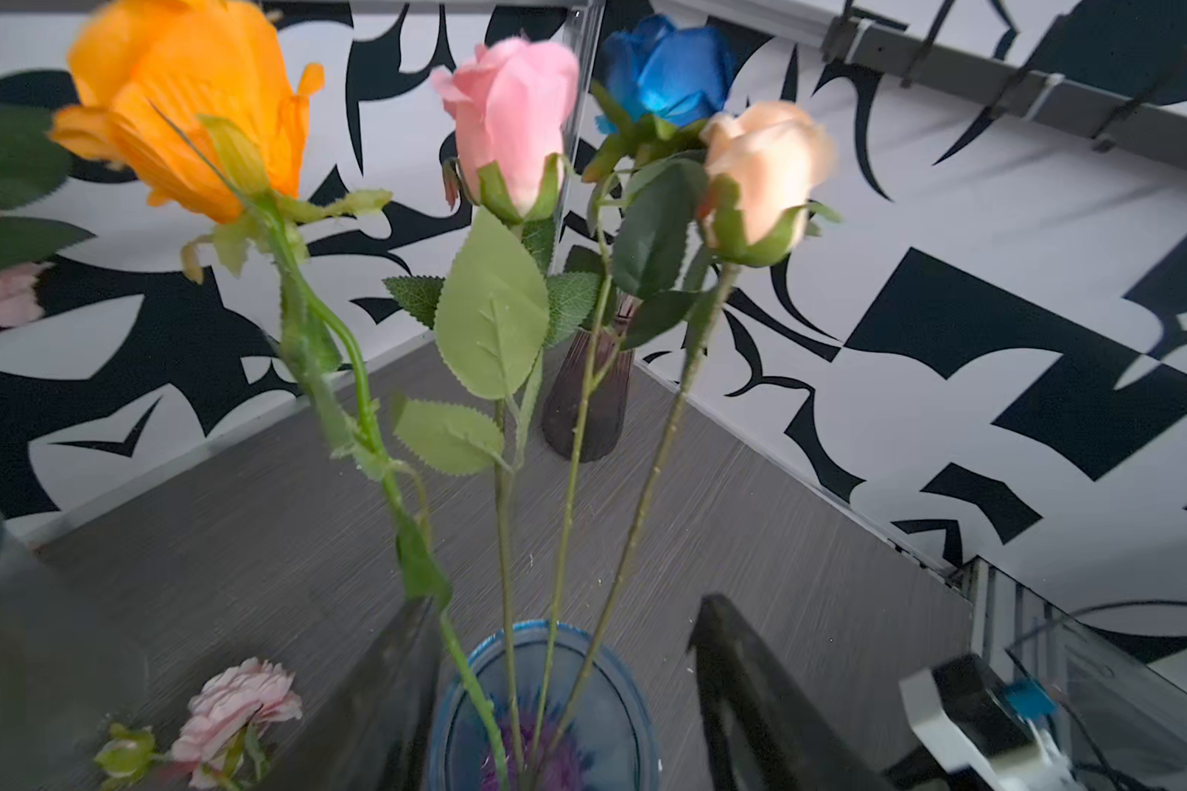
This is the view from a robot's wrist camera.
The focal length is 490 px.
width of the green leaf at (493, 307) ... 42 millimeters
